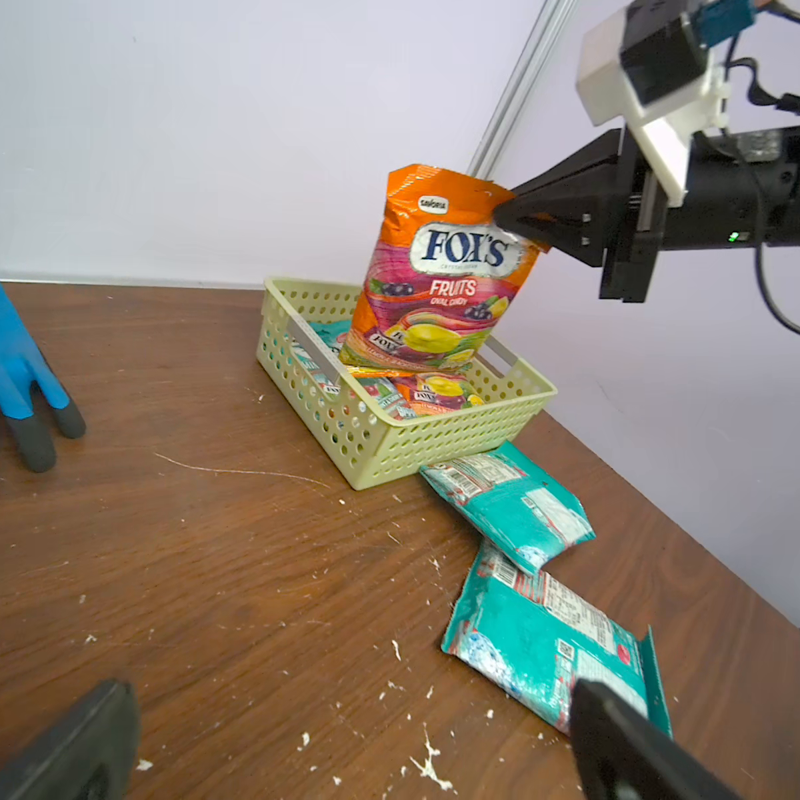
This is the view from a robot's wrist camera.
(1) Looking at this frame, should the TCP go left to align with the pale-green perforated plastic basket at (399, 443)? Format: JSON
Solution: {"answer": false}
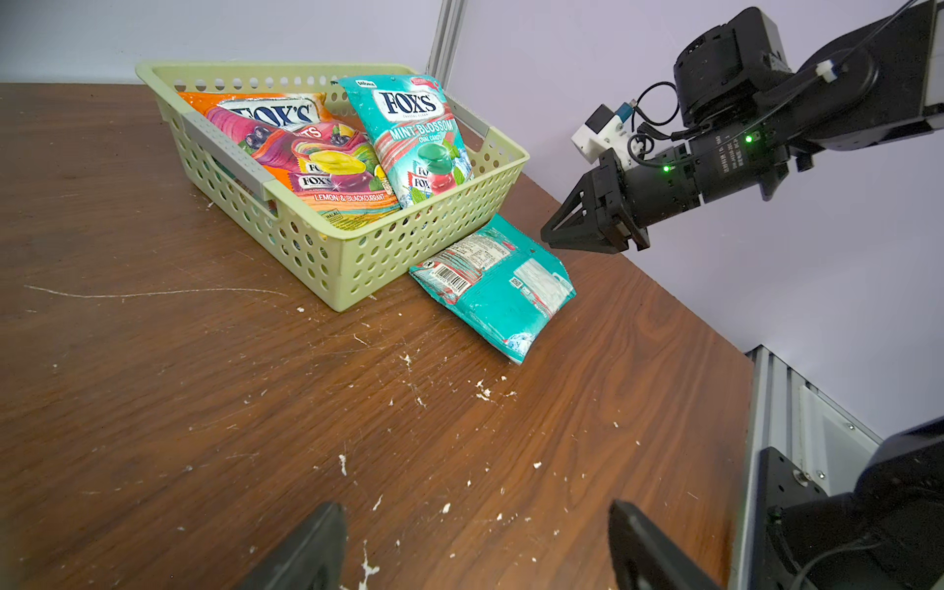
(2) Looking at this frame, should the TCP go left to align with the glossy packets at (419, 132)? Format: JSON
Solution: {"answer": true}
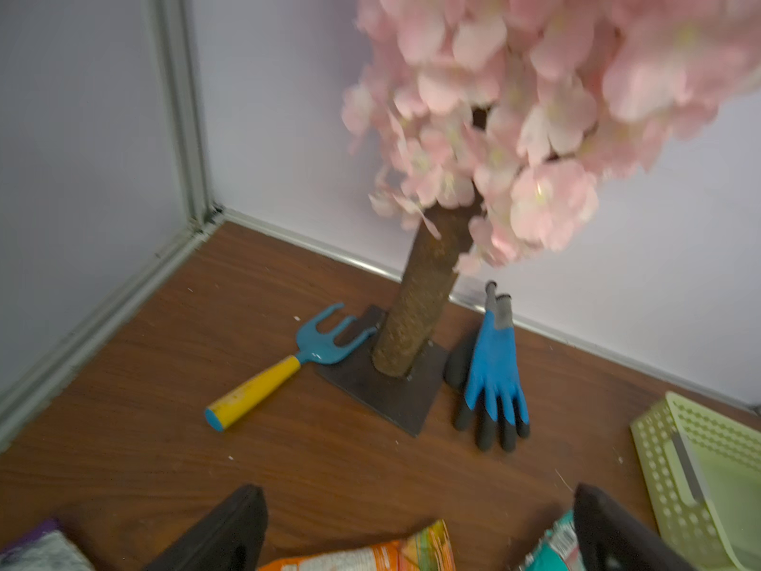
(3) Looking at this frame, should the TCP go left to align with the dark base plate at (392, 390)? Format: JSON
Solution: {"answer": true}
